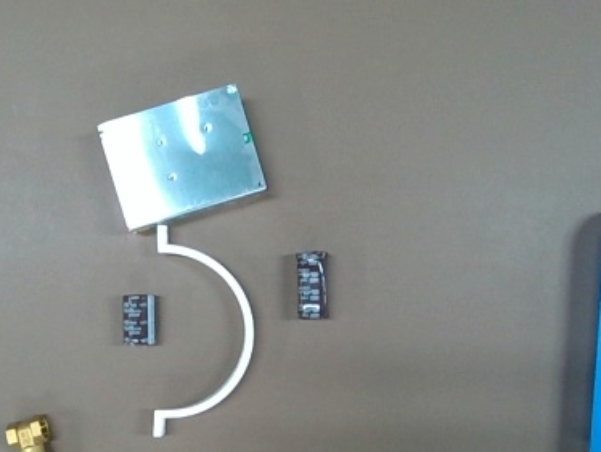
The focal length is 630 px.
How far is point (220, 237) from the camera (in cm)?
59.9
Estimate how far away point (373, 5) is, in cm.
59.0
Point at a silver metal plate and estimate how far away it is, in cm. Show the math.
Position in the image: (182, 158)
Edge pixels: (112, 178), (251, 137)
Size in the image = sqrt((251 - 112)^2 + (178 - 137)^2) = 145 px
Actual size ≈ 12.9 cm
Distance from the camera = focal length * actual size / size in the image = 630 * 12.9 / 145 = 56.0 cm
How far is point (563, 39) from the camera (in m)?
0.591
